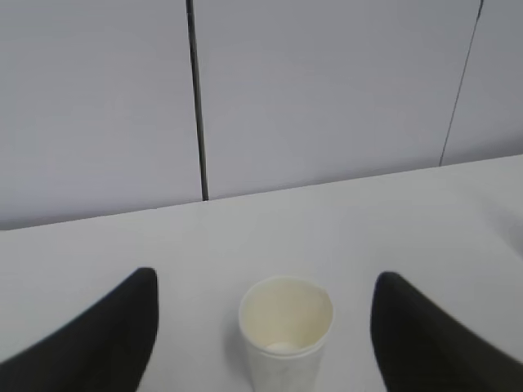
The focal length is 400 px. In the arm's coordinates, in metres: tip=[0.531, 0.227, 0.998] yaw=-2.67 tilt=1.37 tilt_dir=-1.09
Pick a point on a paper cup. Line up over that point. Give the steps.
Paper cup: pixel (285, 335)
Spot straight below the gripper: below the picture
Gap right in the picture: about 0.009 m
Gap up in the picture: about 0.152 m
Picture right, in the arm's axes = (cos(yaw), sin(yaw)) = (cos(-2.67), sin(-2.67)) = (-0.891, -0.454)
Picture up, in the arm's axes = (-sin(yaw), cos(yaw)) = (0.454, -0.891)
Move = gap right * picture right + gap up * picture up = 0.009 * (-0.891, -0.454) + 0.152 * (0.454, -0.891) = (0.061, -0.140) m
Target = tip + move = (0.531, 0.227) + (0.061, -0.140) = (0.592, 0.087) m
Length of the move = sqrt(0.061^2 + (-0.140)^2) = 0.153 m
Lined up to begin with (within 0.02 m)? 0.153 >= 0.02, so no
